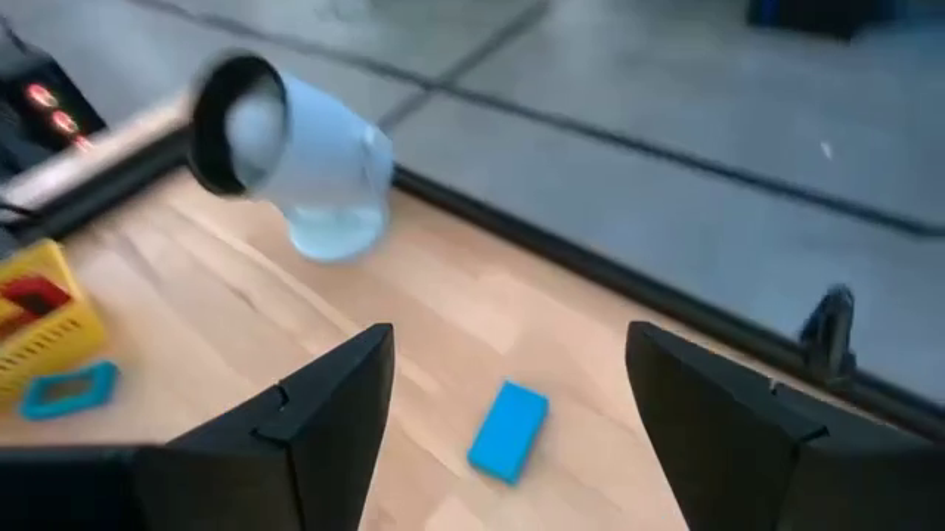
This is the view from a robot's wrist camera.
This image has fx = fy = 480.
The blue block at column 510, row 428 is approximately 3.5 cm in width.
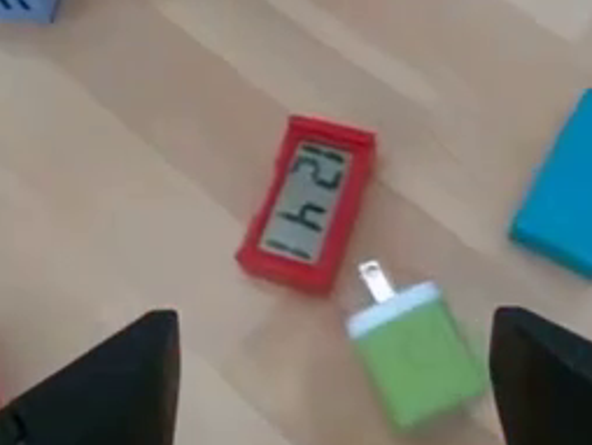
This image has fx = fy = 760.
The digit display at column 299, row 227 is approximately 2.2 cm in width.
